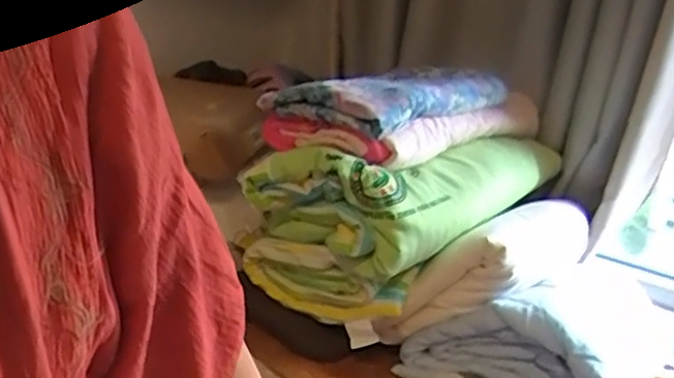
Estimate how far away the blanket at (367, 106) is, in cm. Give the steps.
Edge pixels: (264, 109), (501, 80)
Physical span ≈ 40.6 cm
Apparent span = √((501 - 264)² + (109 - 80)²) = 239 px
Focal length ≈ 690 px
Distance = focal length × physical span / apparent span = 690 × 40.6 / 239 = 117.2 cm
